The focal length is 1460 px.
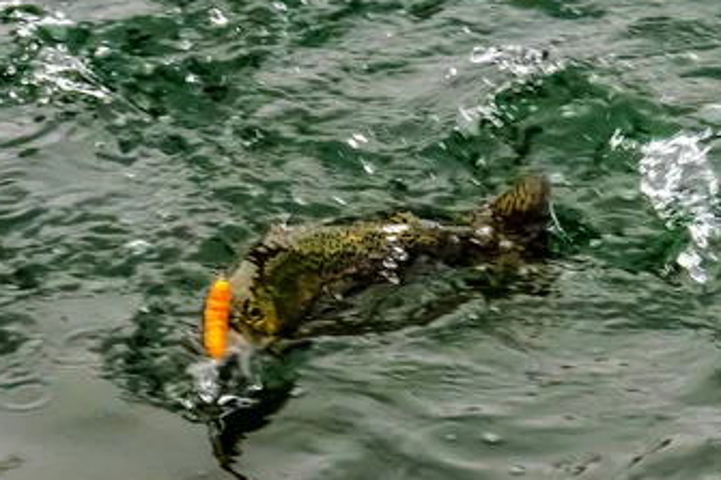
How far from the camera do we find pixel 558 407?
14.8ft

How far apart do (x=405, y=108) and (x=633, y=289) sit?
59.9 inches

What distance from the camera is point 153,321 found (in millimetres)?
4765

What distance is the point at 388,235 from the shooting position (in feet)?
16.4

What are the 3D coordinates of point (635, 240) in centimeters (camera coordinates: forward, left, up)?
(548, -102, 0)

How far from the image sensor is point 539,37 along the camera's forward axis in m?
6.83

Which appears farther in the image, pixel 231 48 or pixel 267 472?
pixel 231 48

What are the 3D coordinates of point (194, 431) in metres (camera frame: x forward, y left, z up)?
(4.21, 0.48, -0.55)

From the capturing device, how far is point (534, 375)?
4659mm

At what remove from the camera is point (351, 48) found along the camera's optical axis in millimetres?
6715

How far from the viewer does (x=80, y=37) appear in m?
6.64

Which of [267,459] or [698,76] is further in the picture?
[698,76]

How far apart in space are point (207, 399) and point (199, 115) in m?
2.01

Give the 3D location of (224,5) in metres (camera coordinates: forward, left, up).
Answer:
(7.01, 0.65, 1.13)

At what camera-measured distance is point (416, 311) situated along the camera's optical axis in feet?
16.2

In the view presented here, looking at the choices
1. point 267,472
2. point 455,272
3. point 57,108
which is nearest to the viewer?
point 267,472

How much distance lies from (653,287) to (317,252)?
1237 mm

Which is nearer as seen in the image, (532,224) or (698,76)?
(532,224)

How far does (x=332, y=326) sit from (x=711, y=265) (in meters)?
1.45

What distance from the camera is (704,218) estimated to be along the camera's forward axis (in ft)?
18.2

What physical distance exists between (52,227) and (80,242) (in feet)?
0.51

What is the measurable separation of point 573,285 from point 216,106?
1821 millimetres

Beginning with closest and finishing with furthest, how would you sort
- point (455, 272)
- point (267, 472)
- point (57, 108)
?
point (267, 472) → point (455, 272) → point (57, 108)
